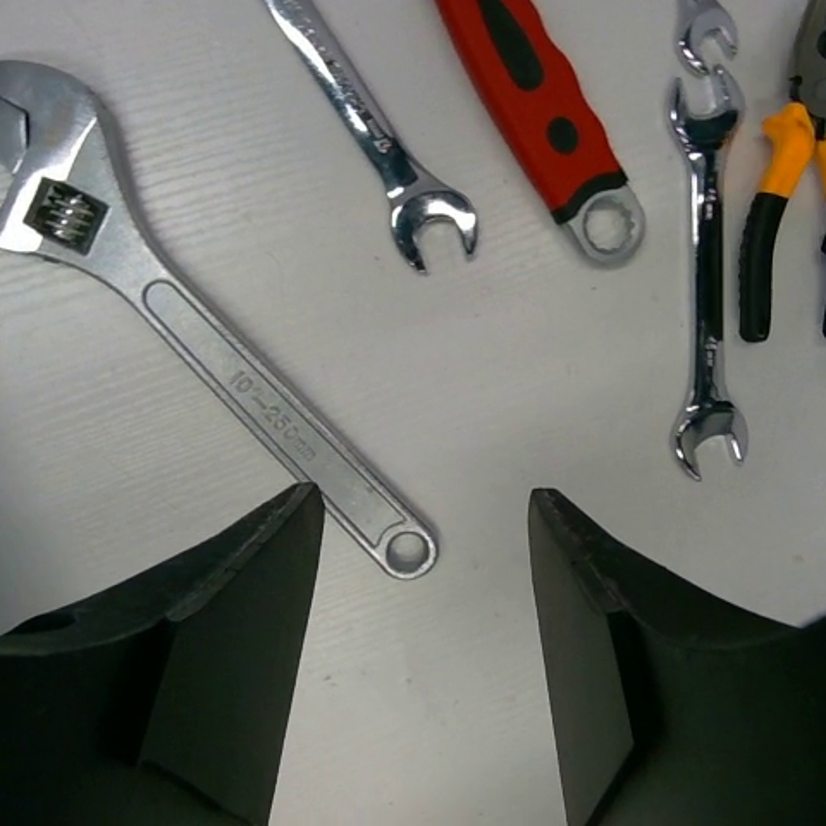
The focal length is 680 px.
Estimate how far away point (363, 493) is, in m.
0.28
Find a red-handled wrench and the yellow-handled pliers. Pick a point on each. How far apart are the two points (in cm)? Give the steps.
Red-handled wrench: pixel (527, 81), depth ~ 25.1 cm
Yellow-handled pliers: pixel (821, 128), depth ~ 27.5 cm
Difference in the image plane ~ 12.5 cm
Depth difference = 27.5 - 25.1 = 2.4 cm
Distance = sqrt(difference in the image plane**2 + depth difference**2) = sqrt(12.5**2 + 2.4**2) = 12.7 cm
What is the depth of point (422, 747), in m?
0.30
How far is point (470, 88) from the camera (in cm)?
26.1
